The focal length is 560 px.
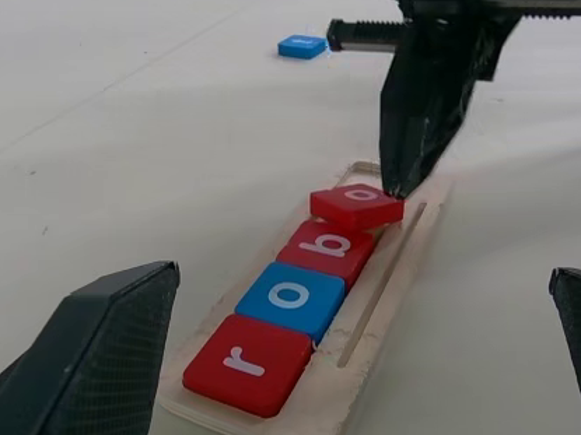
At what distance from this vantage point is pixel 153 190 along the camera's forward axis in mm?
290

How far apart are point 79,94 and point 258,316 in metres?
0.30

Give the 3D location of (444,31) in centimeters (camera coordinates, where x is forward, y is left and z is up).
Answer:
(20.2, -5.6, 6.8)

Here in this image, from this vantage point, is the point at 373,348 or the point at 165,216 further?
the point at 165,216

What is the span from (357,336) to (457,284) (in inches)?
2.33

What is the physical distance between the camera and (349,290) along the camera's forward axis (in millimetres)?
198

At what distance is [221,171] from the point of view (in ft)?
1.00

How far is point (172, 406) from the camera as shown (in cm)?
16.9

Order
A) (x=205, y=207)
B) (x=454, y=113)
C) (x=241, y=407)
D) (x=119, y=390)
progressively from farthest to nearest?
(x=205, y=207) → (x=454, y=113) → (x=241, y=407) → (x=119, y=390)

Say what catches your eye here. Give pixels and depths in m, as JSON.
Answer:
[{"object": "long pale wooden tray", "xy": [373, 333], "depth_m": 0.184}]

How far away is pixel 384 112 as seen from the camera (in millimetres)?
211

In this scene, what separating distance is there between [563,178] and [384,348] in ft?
0.54

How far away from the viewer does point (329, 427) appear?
0.509 ft

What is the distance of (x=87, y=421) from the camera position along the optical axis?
0.07m

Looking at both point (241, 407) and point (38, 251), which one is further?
point (38, 251)

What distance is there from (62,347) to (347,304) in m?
0.14

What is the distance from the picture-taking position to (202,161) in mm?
317

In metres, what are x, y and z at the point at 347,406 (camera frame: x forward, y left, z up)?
(0.161, -0.017, -0.057)
